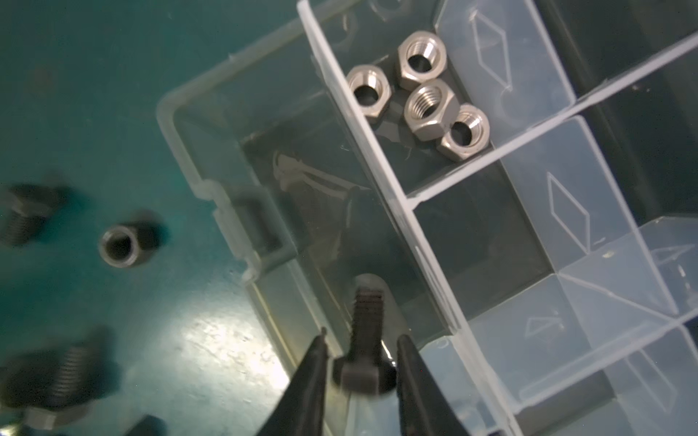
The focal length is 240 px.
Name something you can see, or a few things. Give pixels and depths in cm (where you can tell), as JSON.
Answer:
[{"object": "black nut", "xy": [123, 245], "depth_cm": 13.5}, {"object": "mat", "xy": [95, 75], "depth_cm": 14.4}, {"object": "bolt", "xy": [364, 340]}, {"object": "box", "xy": [181, 124]}]

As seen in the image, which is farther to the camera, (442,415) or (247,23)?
(247,23)

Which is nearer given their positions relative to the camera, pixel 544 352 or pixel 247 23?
pixel 544 352

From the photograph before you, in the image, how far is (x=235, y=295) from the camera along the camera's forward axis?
14.2cm

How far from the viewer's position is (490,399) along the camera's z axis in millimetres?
86

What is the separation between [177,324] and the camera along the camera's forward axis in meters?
0.14

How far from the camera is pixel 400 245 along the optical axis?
0.451ft

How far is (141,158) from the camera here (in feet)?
0.47

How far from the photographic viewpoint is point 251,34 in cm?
14.1

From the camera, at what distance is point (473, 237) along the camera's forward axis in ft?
0.45

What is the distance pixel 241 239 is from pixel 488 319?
126 millimetres

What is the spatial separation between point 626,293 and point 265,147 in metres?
0.18

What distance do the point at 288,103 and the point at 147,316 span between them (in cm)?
14.3

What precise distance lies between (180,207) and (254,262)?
8.4cm

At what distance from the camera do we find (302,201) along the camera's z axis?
13.9 cm

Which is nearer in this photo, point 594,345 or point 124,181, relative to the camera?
point 594,345

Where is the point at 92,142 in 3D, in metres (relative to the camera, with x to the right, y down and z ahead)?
(-0.158, -0.038, 0.144)

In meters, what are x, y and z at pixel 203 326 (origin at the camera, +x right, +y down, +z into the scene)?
(-0.091, 0.063, 0.142)
